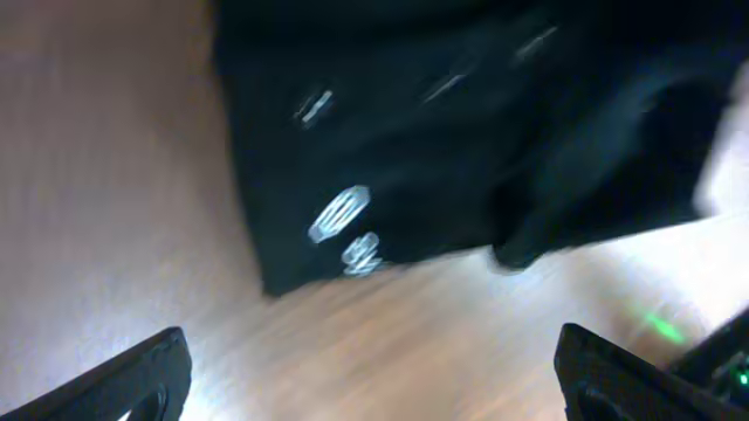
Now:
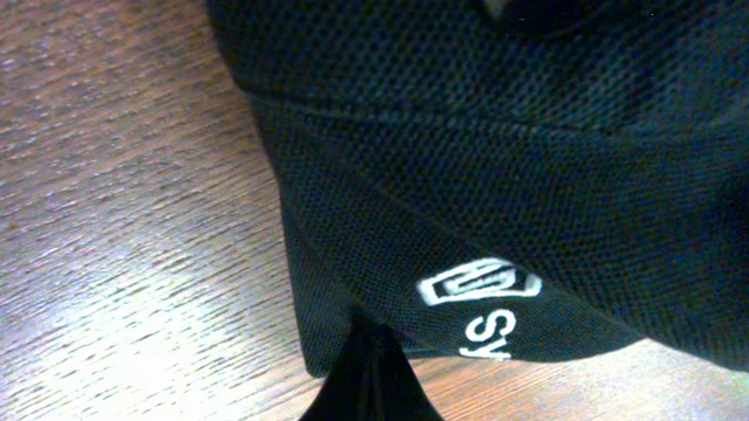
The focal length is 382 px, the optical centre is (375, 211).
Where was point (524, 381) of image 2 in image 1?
[427, 293]
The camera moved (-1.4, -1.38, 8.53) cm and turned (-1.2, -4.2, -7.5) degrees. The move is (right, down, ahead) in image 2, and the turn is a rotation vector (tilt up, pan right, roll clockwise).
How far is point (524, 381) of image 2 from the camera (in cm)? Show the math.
In image 1: (427, 293)
Lens distortion: small
With the camera's turn undone = (427, 293) rotated by (1.2, 4.2, 7.5) degrees = (445, 294)
Shift in y = 294 - 381 = -87 px
Pixels from centre = 294 - 211 = 83 px
Depth = (focal length × move down - pixels from centre × move ahead) / shift = (382 × (-1.38) - 83 × 8.53) / (-87) = (-527.16 - 707.99) / (-87) = -1235.15 / (-87) = 14.2 cm
